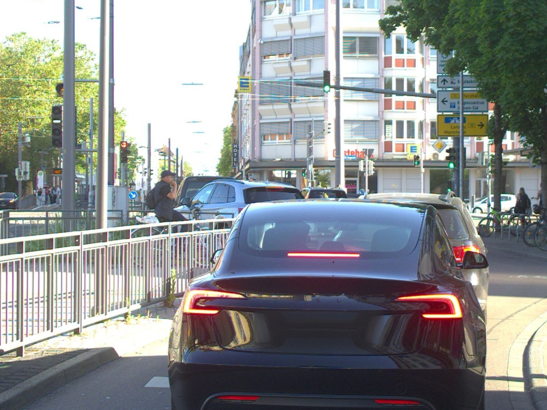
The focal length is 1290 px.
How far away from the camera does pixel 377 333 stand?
6814 millimetres

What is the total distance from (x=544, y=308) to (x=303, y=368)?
1016 cm

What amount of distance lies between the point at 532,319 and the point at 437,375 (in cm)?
850

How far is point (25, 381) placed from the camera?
9198 millimetres

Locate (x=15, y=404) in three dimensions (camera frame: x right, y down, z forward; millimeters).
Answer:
(-1699, 1306, 8514)

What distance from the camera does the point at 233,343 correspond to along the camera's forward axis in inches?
274

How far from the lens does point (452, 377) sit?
672 centimetres

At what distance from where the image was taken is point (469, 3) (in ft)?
112

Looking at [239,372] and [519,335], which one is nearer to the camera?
[239,372]

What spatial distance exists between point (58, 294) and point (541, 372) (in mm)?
4091

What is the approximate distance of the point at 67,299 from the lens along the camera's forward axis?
36.8 ft

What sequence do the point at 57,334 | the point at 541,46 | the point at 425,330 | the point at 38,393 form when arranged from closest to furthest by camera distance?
the point at 425,330, the point at 38,393, the point at 57,334, the point at 541,46

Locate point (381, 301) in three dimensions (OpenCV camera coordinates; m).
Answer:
(0.57, 0.51, 6.82)

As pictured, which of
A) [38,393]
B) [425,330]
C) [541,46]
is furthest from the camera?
[541,46]

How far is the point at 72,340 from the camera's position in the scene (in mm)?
11544

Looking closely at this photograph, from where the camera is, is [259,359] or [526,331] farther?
[526,331]

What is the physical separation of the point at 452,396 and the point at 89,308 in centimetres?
558

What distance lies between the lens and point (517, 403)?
369 inches

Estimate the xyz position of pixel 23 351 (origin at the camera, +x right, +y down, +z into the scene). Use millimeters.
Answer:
(-1959, 1141, 10147)

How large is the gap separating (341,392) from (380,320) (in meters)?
0.45

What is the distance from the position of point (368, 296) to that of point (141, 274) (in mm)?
6571

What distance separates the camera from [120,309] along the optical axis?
12643 mm

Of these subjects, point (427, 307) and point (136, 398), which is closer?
point (427, 307)
